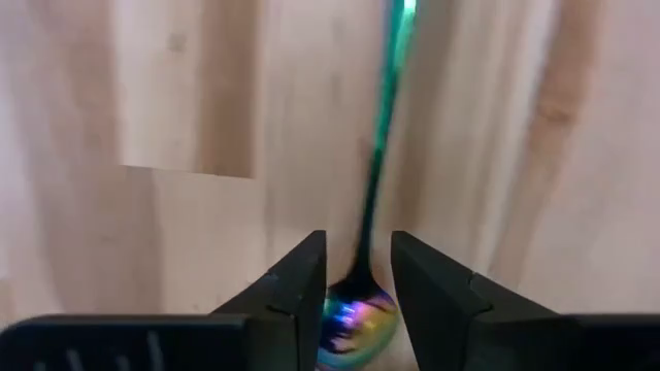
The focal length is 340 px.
Give the 3D distance separating the rainbow spoon seen at (x=360, y=299) and pixel (x=570, y=282). (in centimeters)
8.0
Depth to pixel (x=198, y=87), please. (in centimeters)
10.5
what is distance of the rainbow spoon seen at (x=360, y=299) to the camera
(in centimeters)
12.0
What's the distance between pixel (x=265, y=129) and pixel (x=217, y=190)? (in centimeters)
2.7
From the camera, how far is pixel (x=290, y=260)? (in centimeters)
8.0
